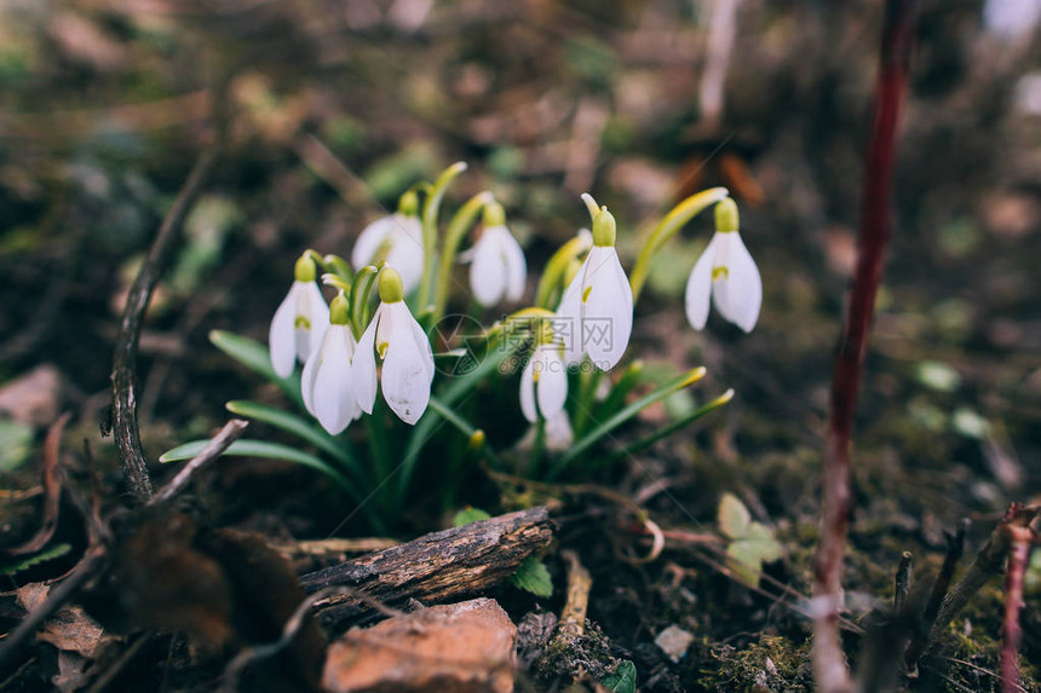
| camera range to the thin dry stick at (141, 307) | 6.0 inches. |
| estimated depth of the piece of bark at (431, 565) | 5.2 inches. |
| the snowdrop flower at (598, 302) distance from lens | 5.2 inches. |
| viewer distance to the narrow green leaf at (265, 454) | 5.7 inches. |
